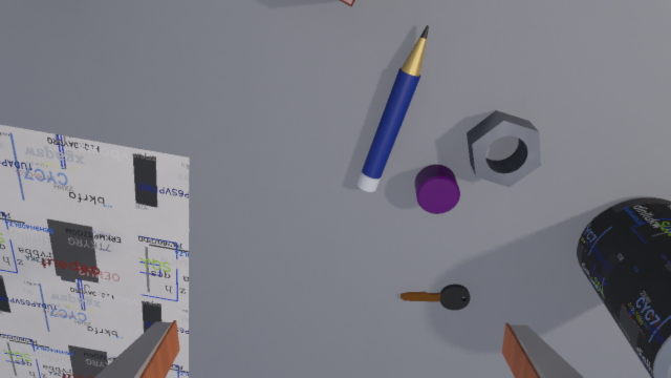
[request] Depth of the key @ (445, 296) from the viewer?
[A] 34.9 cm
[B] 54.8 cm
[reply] [A]
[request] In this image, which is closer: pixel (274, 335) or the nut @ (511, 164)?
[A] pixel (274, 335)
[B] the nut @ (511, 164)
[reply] [B]
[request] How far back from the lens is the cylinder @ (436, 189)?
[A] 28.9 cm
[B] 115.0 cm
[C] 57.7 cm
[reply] [A]
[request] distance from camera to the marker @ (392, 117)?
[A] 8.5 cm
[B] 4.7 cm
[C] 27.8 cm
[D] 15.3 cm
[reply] [C]
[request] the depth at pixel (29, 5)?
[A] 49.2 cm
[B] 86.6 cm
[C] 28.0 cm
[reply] [C]
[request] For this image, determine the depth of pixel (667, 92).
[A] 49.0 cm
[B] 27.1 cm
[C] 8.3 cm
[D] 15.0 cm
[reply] [B]
